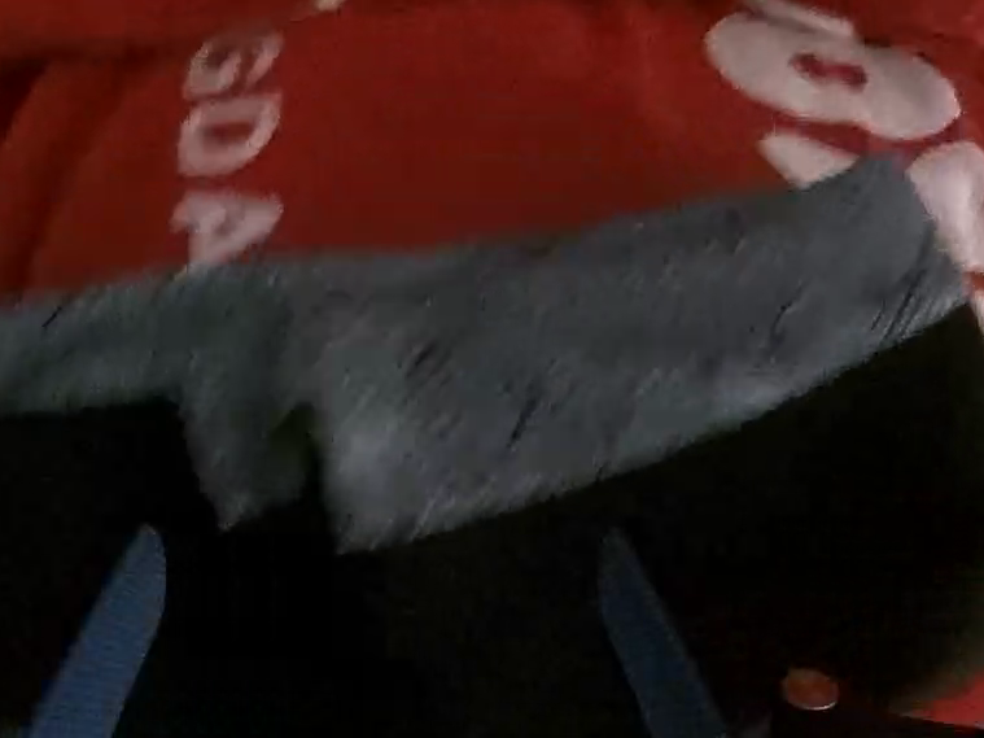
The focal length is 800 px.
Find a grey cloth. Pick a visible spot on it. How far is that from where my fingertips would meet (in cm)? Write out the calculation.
Where the fingertips would meet: at (379, 527), depth ≈ 13.1 cm
Grey cloth: at (455, 385), depth ≈ 20.1 cm
Ahead = object depth − fingertip depth = 20.1 − 13.1 = 7.0 cm
Right of the fingertips ≈ 1.9 cm
Down from the fingertips ≈ -1.8 cm
Straight-line distance = √(ahead² + right² + down²) = √(7.0² + 1.9² + (-1.8)²) = 7.5 cm
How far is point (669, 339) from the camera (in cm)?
21.0
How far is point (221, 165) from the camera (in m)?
0.26
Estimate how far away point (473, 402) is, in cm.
20.0
